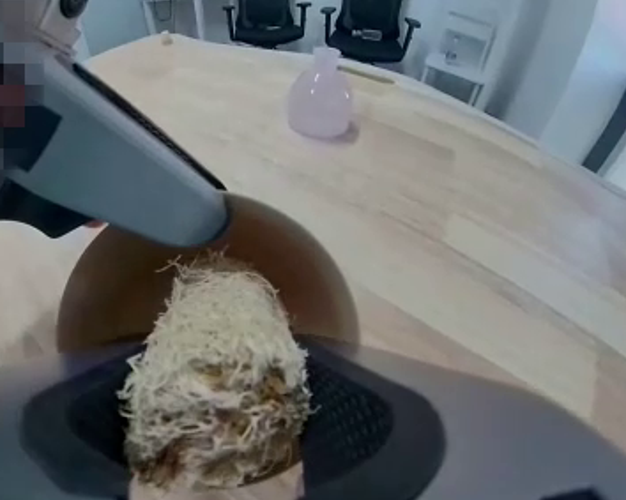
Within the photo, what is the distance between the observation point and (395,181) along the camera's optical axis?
266 millimetres

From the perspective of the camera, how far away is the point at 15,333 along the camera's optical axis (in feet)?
0.386

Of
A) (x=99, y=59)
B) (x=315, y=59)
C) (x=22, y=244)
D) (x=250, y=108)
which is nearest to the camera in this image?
(x=22, y=244)

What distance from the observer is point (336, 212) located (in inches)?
9.06

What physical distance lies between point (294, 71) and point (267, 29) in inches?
75.15

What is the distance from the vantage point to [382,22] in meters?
1.605

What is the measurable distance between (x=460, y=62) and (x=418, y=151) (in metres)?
1.982

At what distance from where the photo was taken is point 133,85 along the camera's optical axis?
1.135 ft

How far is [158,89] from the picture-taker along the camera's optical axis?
34.1cm

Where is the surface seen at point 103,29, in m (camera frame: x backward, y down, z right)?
(-1.475, -2.131, -1.884)

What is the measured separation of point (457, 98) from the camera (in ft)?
6.034

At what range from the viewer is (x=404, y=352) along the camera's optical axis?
17.4 cm

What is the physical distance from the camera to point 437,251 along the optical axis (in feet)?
0.734

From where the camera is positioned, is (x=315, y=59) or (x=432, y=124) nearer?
(x=315, y=59)

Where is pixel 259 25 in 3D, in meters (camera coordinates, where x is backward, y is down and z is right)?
(-1.701, -1.828, -0.329)

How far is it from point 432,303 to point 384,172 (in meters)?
0.138

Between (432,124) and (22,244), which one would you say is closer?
(22,244)

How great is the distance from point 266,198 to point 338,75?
0.546 feet

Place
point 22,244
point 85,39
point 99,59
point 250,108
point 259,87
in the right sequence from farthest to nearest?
1. point 85,39
2. point 99,59
3. point 259,87
4. point 250,108
5. point 22,244

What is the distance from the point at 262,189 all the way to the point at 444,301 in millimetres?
172

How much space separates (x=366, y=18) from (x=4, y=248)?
92.88 inches

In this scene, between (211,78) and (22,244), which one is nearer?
(22,244)

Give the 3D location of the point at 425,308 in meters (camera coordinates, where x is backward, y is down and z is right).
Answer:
(-0.193, 0.041, 0.080)
